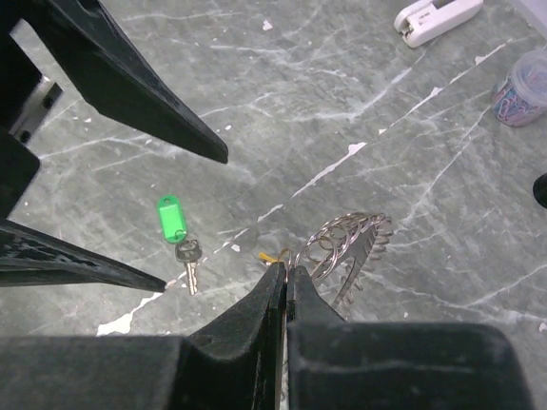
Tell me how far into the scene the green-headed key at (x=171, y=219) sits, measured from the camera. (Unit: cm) About 36 cm from the camera.
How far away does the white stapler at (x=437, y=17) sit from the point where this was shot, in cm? Approximately 41 cm.
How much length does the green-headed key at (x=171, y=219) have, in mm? Around 49 mm long.
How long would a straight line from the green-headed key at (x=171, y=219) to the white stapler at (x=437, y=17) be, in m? Best guess: 0.36 m.
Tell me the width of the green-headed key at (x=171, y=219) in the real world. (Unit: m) 0.02 m
